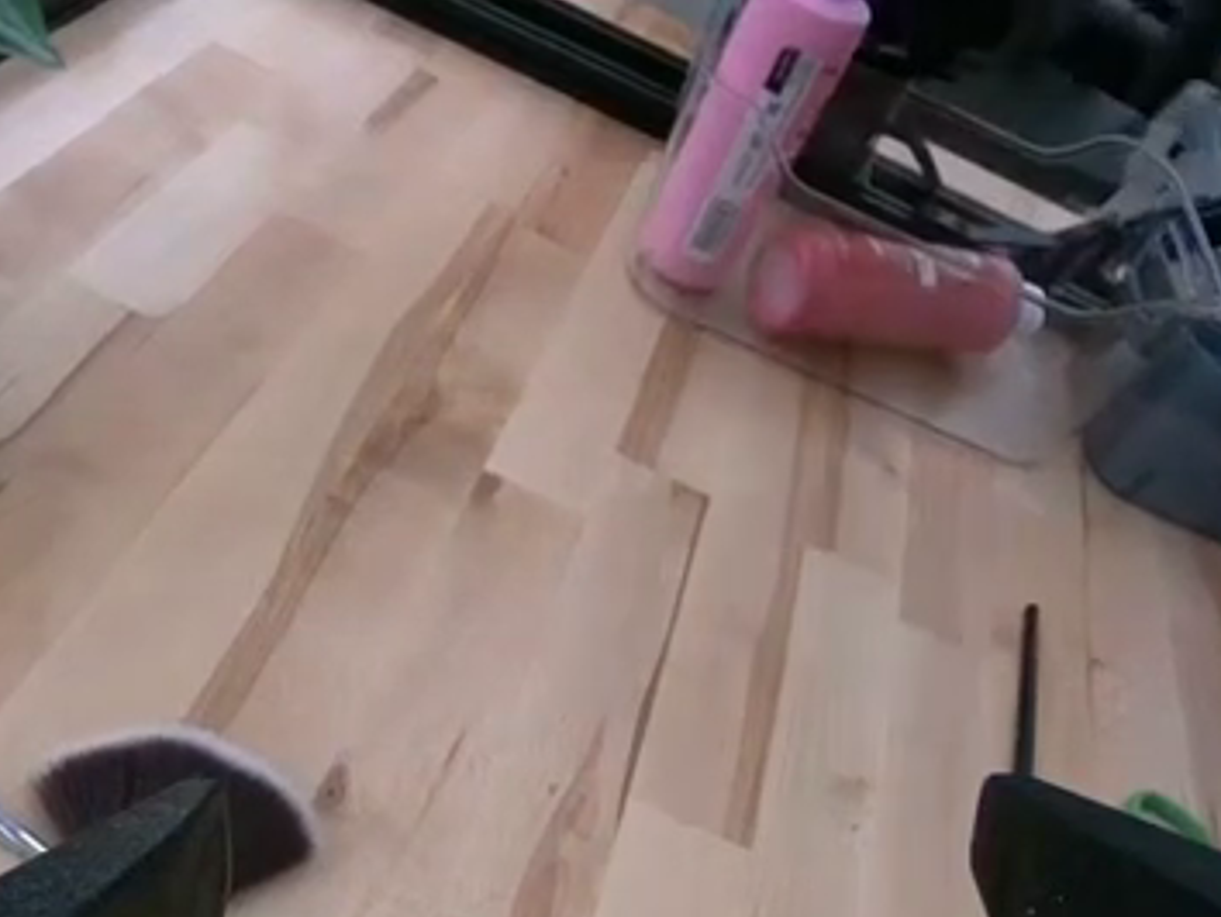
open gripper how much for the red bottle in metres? Approximately 0.051 m.
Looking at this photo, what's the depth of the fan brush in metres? Approximately 0.295 m.
